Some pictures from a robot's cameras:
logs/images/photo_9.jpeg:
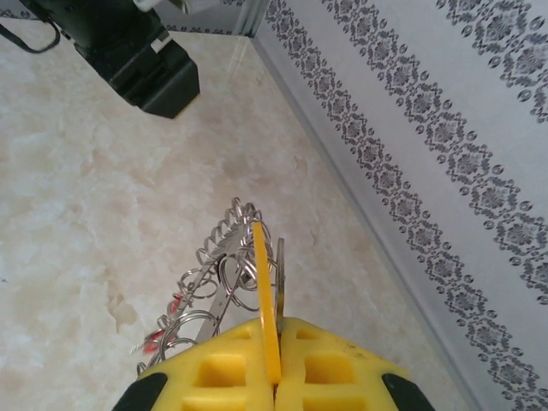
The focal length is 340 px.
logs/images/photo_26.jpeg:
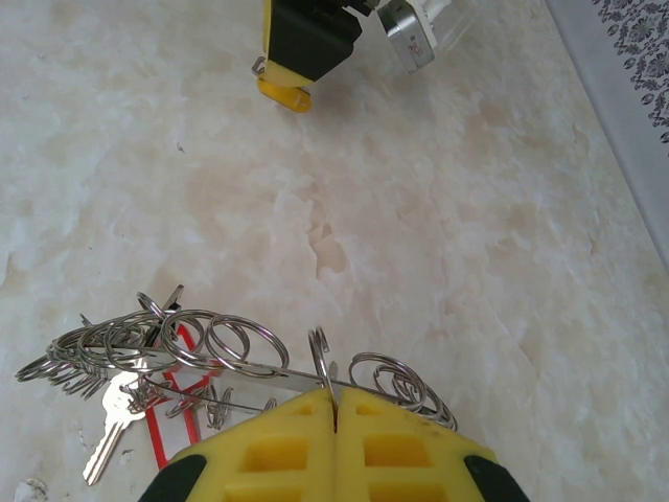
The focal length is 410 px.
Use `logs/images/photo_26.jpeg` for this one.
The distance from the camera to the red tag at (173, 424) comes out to 22.5 centimeters.
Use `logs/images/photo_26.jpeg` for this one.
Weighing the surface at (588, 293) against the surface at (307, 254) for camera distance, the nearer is the surface at (307, 254).
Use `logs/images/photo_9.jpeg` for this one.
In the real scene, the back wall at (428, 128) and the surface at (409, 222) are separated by 16.3 centimeters, point to point.
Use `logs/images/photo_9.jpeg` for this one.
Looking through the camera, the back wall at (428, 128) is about 53.7 centimeters away.
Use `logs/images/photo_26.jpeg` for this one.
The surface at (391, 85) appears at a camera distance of 40.6 centimeters.
